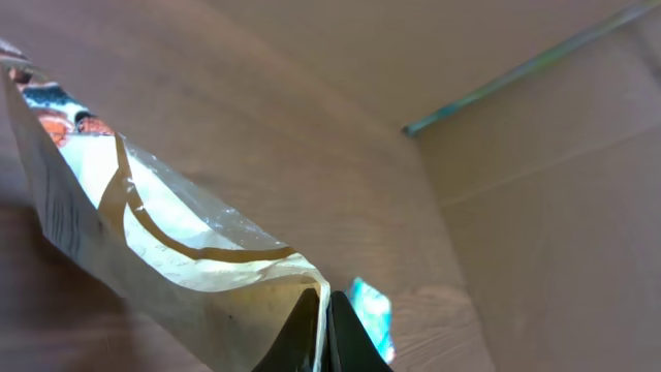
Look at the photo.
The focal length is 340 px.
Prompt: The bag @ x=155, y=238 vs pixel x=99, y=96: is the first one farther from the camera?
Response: No

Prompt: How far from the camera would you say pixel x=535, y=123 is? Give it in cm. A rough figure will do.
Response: ~72 cm

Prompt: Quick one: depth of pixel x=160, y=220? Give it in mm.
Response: ~129 mm

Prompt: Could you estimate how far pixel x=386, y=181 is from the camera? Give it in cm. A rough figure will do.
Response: ~64 cm

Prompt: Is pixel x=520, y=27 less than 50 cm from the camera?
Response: No

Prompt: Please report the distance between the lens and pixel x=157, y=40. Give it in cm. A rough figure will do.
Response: ~34 cm

